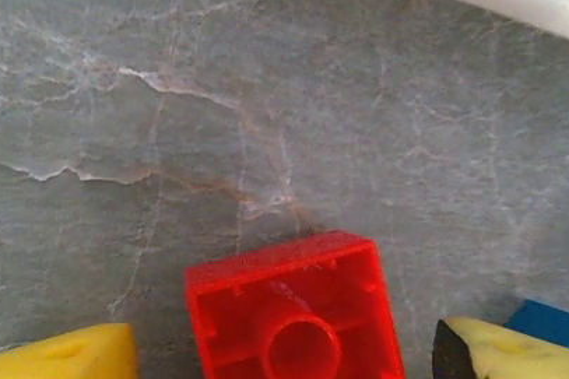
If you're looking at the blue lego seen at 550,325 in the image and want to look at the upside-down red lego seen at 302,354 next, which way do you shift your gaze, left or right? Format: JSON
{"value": "left"}
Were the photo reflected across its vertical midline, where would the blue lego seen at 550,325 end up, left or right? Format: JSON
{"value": "left"}
